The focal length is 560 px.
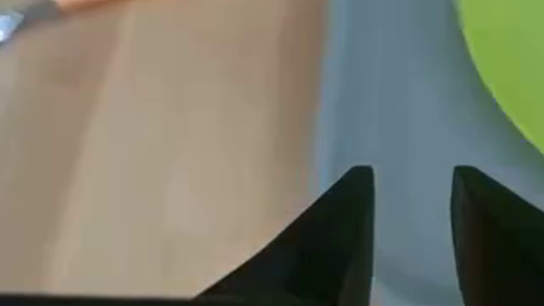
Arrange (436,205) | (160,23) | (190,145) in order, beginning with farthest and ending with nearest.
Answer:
(160,23) → (190,145) → (436,205)

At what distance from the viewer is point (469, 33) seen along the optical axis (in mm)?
268

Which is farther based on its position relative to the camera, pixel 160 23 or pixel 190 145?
pixel 160 23

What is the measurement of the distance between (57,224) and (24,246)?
1.8 centimetres

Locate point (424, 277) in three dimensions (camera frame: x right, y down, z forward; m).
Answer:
(0.071, 0.058, 0.258)

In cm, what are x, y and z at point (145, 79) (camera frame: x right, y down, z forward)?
(-6.9, -4.1, 32.0)

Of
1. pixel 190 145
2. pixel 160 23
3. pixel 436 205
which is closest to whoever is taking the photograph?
pixel 436 205

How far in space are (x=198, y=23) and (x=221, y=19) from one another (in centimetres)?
1.3

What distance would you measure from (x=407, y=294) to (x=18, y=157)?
21.2cm

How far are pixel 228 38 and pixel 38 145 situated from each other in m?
0.114

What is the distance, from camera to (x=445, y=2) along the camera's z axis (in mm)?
304

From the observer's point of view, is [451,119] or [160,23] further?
[160,23]

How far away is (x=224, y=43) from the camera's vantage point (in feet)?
1.051

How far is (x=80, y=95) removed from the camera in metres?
0.324

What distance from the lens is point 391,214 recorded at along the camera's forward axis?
0.888 feet

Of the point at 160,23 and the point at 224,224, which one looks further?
the point at 160,23

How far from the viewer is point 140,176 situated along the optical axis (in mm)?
301

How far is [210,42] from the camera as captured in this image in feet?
1.057

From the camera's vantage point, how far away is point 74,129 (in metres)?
0.317

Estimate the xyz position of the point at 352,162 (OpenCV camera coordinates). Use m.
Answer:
(0.039, 0.004, 0.267)

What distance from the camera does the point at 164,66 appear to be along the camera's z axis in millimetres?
322

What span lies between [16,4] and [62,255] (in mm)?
159

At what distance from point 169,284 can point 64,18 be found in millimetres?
172
